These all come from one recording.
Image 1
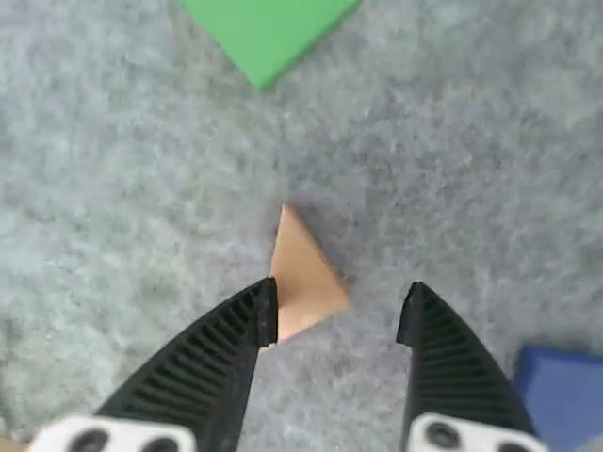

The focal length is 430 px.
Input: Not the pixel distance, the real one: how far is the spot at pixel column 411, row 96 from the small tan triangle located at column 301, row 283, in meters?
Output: 0.060 m
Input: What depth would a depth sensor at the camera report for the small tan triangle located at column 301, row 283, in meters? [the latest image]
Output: 0.119 m
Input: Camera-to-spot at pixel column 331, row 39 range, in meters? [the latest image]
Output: 0.114 m
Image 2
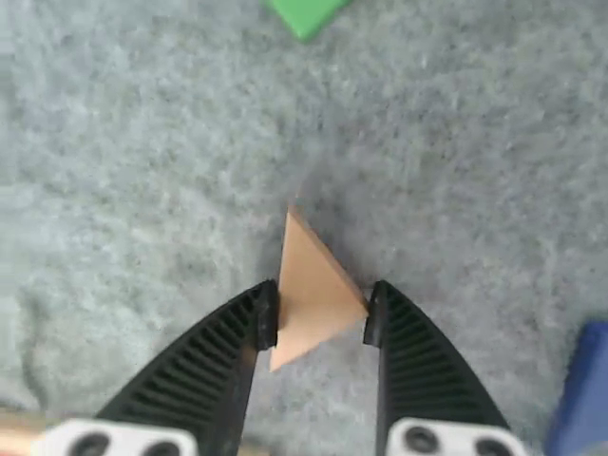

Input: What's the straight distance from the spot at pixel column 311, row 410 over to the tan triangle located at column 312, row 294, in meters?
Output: 0.048 m
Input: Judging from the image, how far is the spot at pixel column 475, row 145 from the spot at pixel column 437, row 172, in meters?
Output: 0.011 m
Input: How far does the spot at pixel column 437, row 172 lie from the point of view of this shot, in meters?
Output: 0.112 m
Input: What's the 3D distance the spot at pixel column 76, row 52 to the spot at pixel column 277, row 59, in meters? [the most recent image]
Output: 0.050 m
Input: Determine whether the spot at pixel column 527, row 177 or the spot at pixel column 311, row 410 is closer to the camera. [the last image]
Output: The spot at pixel column 527, row 177
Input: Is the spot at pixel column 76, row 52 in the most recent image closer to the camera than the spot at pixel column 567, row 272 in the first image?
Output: Yes
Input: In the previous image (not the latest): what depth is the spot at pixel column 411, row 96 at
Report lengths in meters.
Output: 0.117 m
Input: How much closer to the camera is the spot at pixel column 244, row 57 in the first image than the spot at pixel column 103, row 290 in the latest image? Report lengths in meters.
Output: 0.020 m
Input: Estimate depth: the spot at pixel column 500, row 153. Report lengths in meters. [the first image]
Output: 0.120 m
